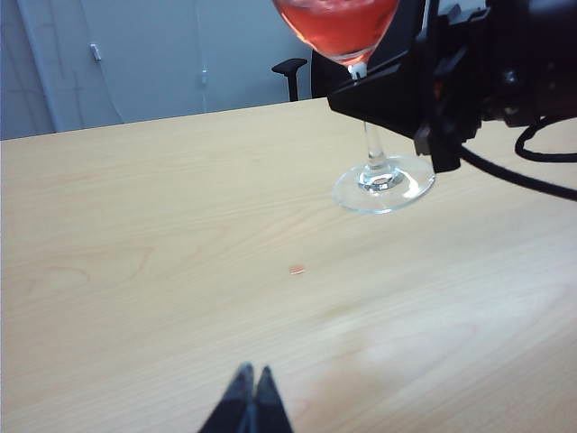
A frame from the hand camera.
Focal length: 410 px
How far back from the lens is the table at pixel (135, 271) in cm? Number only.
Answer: 35.0
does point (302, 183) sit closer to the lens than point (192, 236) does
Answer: No
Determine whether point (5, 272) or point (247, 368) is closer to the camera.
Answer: point (247, 368)
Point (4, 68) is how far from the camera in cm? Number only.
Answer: 146.9
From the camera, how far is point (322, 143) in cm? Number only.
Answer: 60.1
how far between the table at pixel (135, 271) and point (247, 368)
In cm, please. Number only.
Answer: 14.4
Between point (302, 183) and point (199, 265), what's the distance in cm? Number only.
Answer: 18.3
